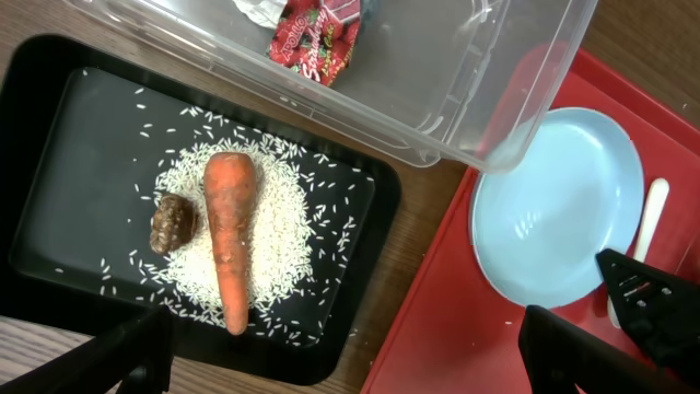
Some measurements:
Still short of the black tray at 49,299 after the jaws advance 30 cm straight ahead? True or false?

false

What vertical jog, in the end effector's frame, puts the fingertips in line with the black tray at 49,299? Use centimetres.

It's 11.0 cm down.

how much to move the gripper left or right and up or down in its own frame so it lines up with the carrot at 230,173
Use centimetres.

It's 8.3 cm to the left and 2.1 cm down in the gripper's frame.

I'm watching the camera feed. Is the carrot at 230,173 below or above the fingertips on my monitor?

In the photo, the carrot at 230,173 is above the fingertips.

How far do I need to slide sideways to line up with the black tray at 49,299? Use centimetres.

Maybe 22.3 cm to the left.

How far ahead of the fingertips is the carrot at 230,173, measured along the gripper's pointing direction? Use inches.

6.2 in along the approach axis.

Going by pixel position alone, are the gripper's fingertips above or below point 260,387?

The gripper's fingertips appear above point 260,387 in the image.

